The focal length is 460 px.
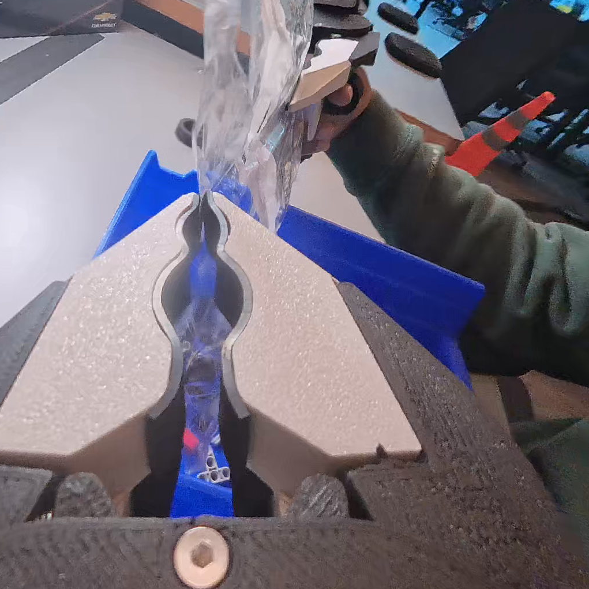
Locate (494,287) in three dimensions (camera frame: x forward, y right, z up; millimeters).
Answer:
(470, 172, 14)

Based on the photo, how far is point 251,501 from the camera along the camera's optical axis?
22.9 cm

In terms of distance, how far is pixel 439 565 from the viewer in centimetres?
5.8

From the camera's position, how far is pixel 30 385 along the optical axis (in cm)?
6.9

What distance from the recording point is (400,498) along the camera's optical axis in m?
0.067

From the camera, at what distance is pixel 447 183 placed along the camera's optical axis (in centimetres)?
44.3

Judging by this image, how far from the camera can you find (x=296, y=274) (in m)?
0.100

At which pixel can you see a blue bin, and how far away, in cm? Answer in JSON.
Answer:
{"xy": [376, 265], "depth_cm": 37.8}

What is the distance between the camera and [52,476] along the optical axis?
6.0cm

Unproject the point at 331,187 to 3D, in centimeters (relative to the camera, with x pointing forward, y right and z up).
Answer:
(61.4, 3.9, 14.6)

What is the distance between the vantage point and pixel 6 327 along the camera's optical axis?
0.077 m
